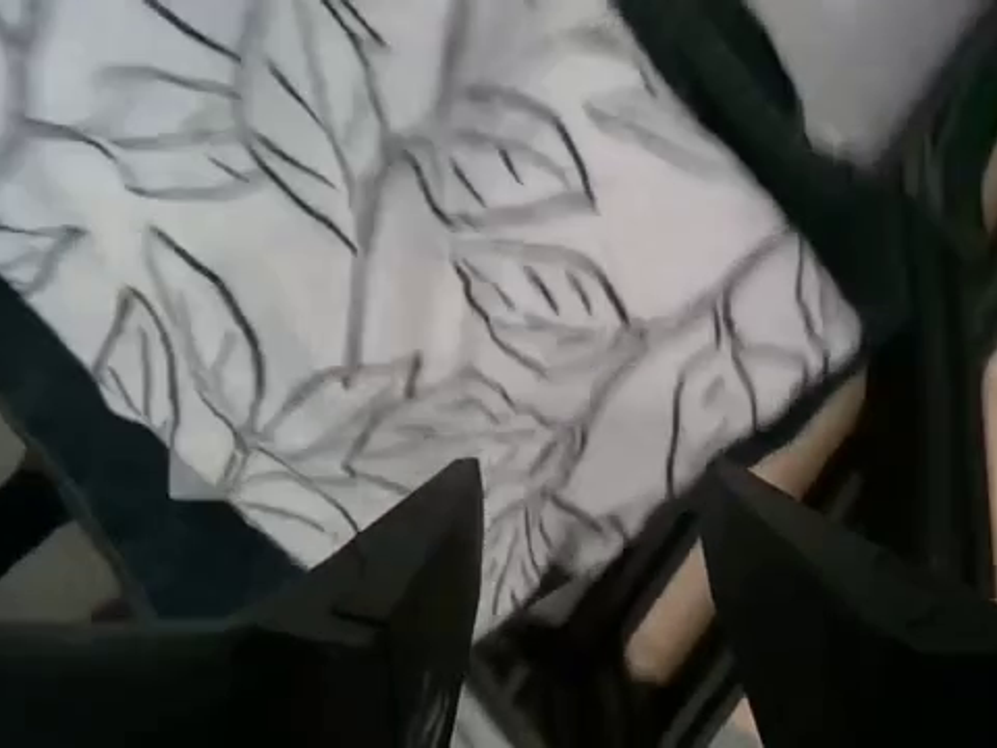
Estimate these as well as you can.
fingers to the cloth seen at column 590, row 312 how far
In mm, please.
About 116mm.

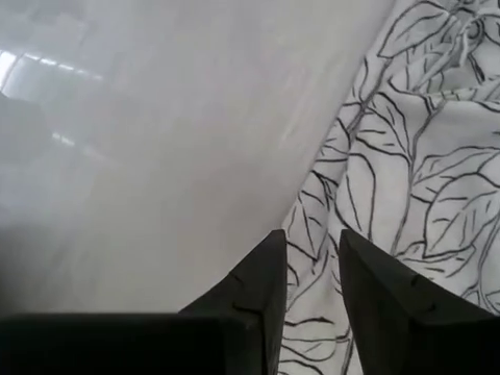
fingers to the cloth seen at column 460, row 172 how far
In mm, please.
About 127mm.

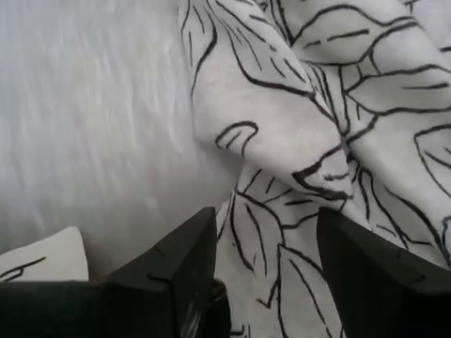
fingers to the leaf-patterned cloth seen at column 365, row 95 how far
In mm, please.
About 63mm.

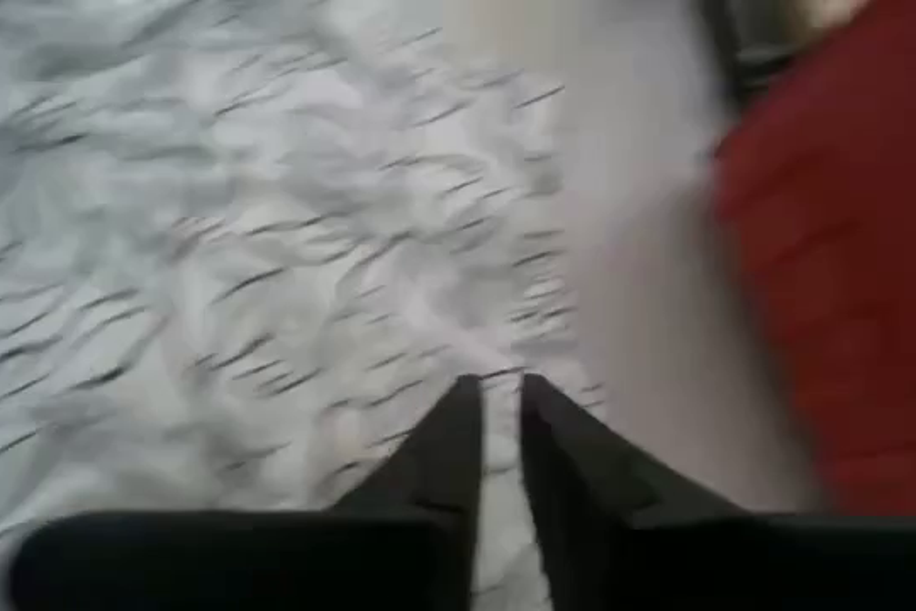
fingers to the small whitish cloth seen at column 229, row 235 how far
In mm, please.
About 159mm.

